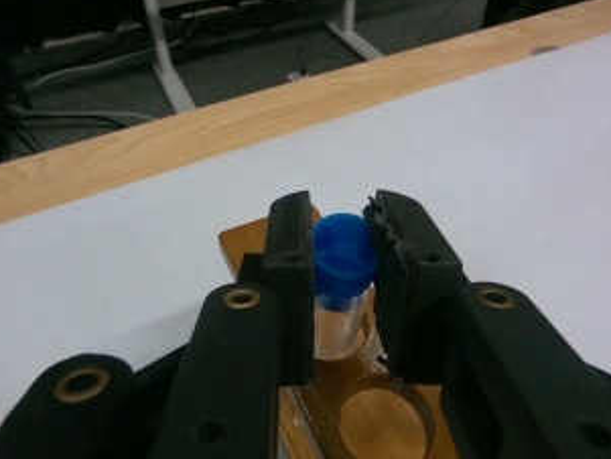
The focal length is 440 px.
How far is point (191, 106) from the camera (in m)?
1.44
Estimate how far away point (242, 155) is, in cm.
31.4
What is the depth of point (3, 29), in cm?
168.8
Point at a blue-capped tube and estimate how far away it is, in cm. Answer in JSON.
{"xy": [346, 260], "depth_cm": 9.1}
